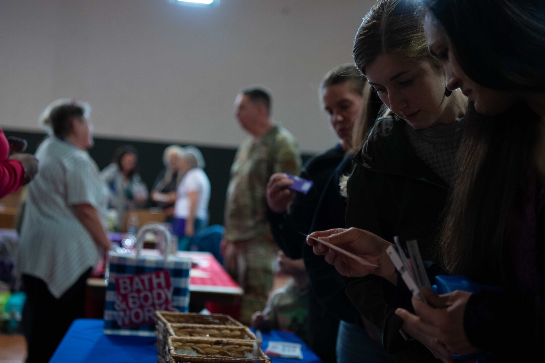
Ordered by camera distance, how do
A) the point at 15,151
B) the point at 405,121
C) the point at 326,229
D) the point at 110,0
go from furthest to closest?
the point at 110,0 → the point at 15,151 → the point at 326,229 → the point at 405,121

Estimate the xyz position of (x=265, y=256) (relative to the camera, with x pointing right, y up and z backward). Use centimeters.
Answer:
(-4, -46, -330)

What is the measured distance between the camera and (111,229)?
535cm

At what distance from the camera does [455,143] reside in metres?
1.07

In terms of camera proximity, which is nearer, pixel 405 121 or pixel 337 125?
pixel 405 121

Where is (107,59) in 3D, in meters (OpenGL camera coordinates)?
(-2.20, 1.63, -7.24)

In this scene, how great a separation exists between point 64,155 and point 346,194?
182 cm

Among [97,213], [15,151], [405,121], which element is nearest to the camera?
[405,121]

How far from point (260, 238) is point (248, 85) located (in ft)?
15.0

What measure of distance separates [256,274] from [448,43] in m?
2.61

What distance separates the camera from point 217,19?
7.39 m

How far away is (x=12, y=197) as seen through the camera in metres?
5.30

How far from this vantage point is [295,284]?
6.31 ft

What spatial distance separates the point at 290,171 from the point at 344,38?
0.85 metres

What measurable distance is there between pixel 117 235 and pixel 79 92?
3345 millimetres

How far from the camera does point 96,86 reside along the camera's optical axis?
7266 mm

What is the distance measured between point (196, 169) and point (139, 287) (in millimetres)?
4273

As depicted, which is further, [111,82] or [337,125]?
[111,82]

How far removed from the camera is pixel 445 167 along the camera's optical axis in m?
1.08

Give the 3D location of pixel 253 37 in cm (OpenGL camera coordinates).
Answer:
(-27, 198, -743)

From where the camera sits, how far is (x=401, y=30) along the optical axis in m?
1.07

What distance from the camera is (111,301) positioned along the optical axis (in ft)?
5.33

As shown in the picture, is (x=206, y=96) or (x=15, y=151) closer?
(x=15, y=151)
